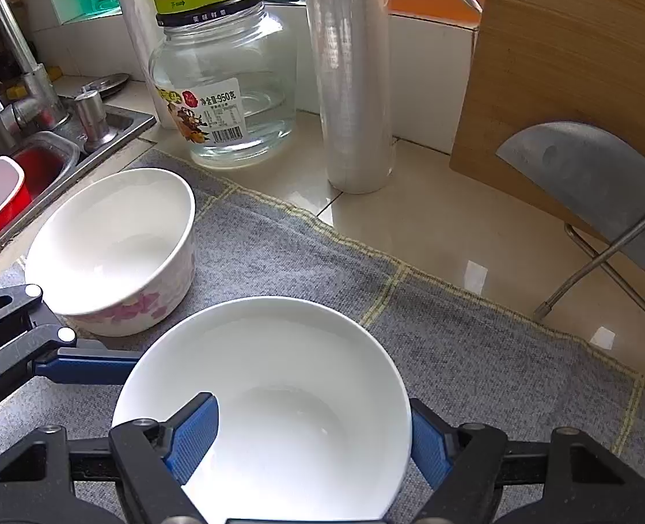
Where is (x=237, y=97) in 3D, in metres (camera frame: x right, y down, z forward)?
(-0.059, -0.118, 0.287)

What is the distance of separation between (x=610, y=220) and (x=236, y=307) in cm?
17.4

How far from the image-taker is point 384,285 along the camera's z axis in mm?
233

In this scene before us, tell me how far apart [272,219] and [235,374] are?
142 millimetres

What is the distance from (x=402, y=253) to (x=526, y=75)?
0.128 m

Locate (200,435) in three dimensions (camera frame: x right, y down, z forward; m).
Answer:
(-0.034, 0.048, 0.109)

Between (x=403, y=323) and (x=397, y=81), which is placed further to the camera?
(x=397, y=81)

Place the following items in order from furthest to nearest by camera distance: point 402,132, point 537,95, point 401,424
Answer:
point 402,132
point 537,95
point 401,424

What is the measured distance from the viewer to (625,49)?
0.137 metres

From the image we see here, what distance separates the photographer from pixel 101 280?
0.815 ft

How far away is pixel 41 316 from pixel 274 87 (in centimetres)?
23.0

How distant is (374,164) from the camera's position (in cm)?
28.5

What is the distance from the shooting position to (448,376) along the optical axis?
19.7cm

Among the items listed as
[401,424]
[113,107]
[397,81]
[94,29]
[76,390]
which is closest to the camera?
[401,424]

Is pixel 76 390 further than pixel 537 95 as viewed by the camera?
Yes

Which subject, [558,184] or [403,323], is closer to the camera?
[558,184]

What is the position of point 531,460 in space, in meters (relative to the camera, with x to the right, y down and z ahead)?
(0.044, 0.040, 0.074)

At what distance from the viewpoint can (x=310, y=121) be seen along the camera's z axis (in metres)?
0.373

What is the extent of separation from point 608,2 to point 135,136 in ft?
1.361

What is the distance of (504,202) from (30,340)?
29.0 cm

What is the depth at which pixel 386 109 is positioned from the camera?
26.2 cm

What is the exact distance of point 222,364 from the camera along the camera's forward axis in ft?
0.507

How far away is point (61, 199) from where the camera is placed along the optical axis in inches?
13.68
